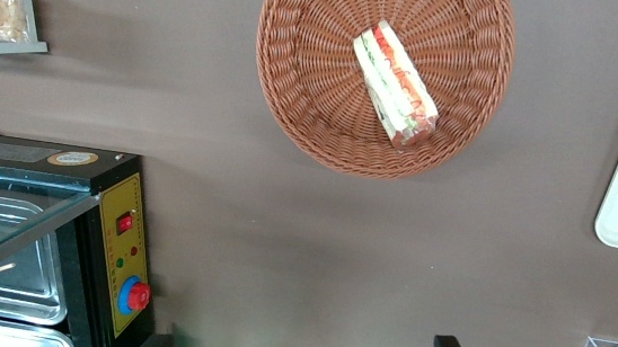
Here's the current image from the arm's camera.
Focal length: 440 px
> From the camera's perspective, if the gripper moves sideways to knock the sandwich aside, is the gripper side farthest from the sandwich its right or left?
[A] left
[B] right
A
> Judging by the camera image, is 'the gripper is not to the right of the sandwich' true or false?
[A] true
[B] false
A
